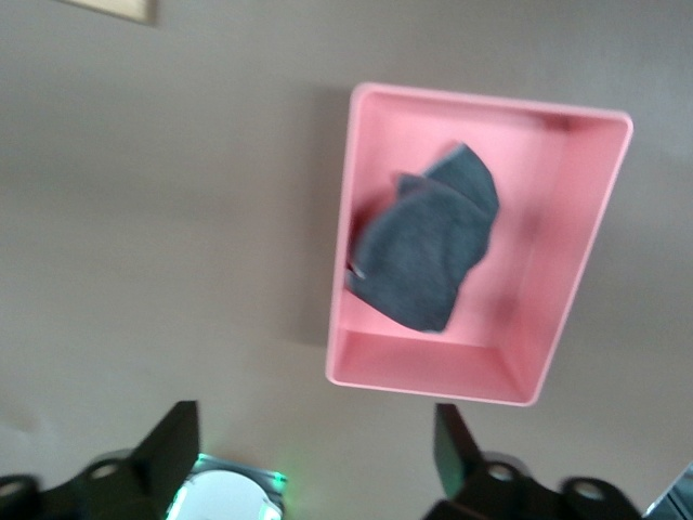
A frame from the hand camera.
(1) Tell me the distance between the camera and the point at <462, 49>. Reply in plain English.
Solution: The depth is 0.43 meters.
(2) Work out how far the point at <665, 59> is from the camera's viewpoint. Reply in plain English.
Solution: 0.42 meters or so.
(3) 0.3 meters: is the point at <479, 81> farther than that from the camera?
Solution: Yep.
(4) What's the distance from my viewpoint to the point at <330, 437>? Reply in plain English.
Solution: Roughly 0.65 meters.
(5) What's the z-distance of the point at <600, 431> from the camera? Reply in plain English.
Solution: 0.61 meters or so.
(6) How far is the point at <316, 348> from me, looking through this camera? Reply in plain English.
Solution: The point at <316, 348> sits about 0.59 meters away.
(7) depth of the point at <221, 410>
Reply in plain English.
Solution: The point at <221, 410> sits about 0.64 meters away.
